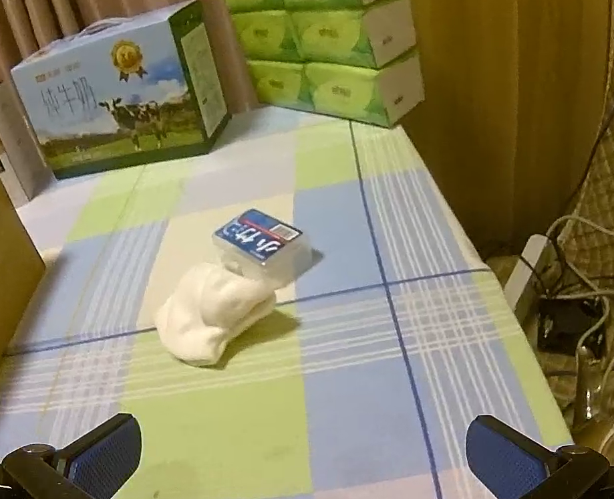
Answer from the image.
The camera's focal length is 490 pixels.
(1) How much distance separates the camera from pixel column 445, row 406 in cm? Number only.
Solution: 31.1
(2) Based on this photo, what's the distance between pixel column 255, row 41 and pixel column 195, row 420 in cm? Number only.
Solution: 57.1
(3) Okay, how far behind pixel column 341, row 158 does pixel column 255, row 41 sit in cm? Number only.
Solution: 11.0
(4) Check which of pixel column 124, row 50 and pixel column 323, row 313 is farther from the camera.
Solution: pixel column 124, row 50
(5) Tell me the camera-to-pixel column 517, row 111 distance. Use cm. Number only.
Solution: 82.2
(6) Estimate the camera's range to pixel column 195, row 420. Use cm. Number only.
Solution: 34.0
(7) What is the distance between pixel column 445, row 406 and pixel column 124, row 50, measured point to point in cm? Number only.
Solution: 56.7
